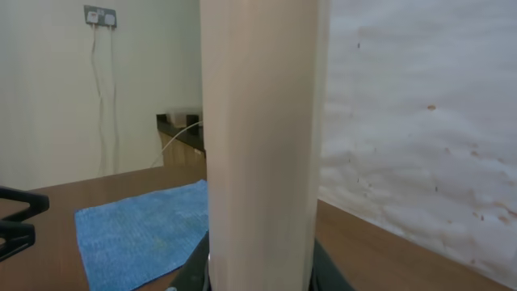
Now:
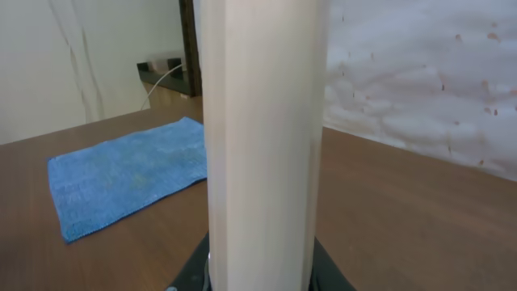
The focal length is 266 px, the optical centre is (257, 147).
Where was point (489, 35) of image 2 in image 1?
[472, 153]
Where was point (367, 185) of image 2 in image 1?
[368, 273]
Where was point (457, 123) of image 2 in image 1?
[450, 221]
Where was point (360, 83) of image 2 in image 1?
[364, 172]
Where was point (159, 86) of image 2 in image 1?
[176, 139]
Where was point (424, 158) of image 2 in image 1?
[421, 249]
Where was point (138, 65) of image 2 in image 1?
[157, 115]
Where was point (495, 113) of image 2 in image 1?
[482, 219]
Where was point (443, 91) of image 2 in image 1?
[436, 192]
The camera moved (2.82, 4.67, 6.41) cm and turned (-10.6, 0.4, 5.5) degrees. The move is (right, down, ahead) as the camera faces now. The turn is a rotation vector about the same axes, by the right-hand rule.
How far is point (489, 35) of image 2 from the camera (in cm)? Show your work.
In image 1: (472, 153)
Lens distortion: small
With the camera's turn undone = (472, 153) rotated by (10.6, -0.4, -5.5) degrees = (470, 83)
Parallax in y = 83 - 35 = 48 px
Pixels from centre = 83 - 147 = -64 px
Depth = (focal length × move down - pixels from centre × move ahead) / parallax = (266 × 4.67 - (-64) × 6.41) / 48 = (1242.22 - (-410.24)) / 48 = 1652.46 / 48 = 34.4 cm
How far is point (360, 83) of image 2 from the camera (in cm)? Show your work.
In image 1: (364, 172)
Lens distortion: small
With the camera's turn undone = (364, 172) rotated by (10.6, -0.4, -5.5) degrees = (362, 112)
Parallax in y = 112 - 83 = 29 px
Pixels from centre = 112 - 147 = -35 px
Depth = (focal length × move down - pixels from centre × move ahead) / parallax = (266 × 4.67 - (-35) × 6.41) / 29 = (1242.22 - (-224.35)) / 29 = 1466.57 / 29 = 50.6 cm
